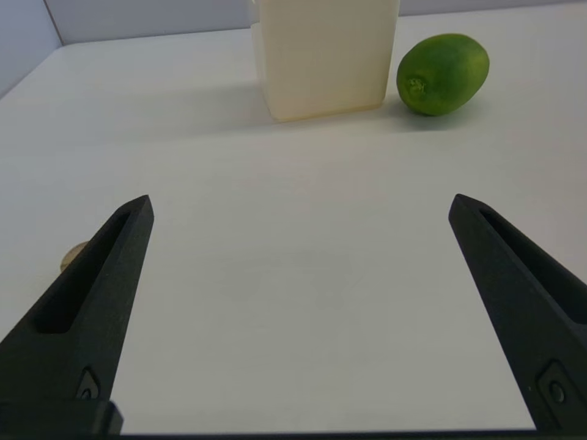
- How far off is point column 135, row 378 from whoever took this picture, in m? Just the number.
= 0.183
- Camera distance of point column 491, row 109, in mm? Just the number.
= 362
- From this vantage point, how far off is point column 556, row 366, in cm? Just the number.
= 7.6
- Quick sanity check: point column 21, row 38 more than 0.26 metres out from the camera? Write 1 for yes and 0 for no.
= 1
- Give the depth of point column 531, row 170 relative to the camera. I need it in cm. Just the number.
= 29.1
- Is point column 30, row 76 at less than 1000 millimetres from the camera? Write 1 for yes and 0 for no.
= 1
